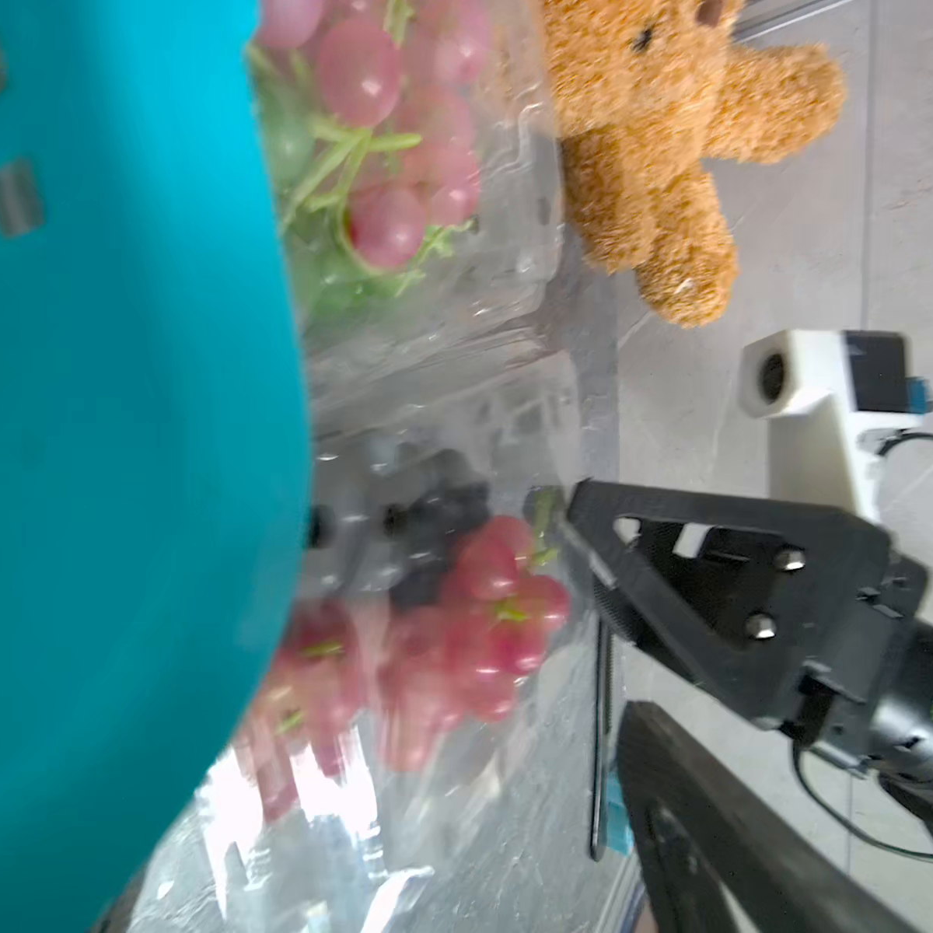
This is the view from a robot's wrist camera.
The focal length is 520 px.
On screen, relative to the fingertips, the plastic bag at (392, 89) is higher.
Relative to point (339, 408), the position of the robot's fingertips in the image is lower.
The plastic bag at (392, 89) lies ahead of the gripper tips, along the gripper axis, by 7 centimetres.
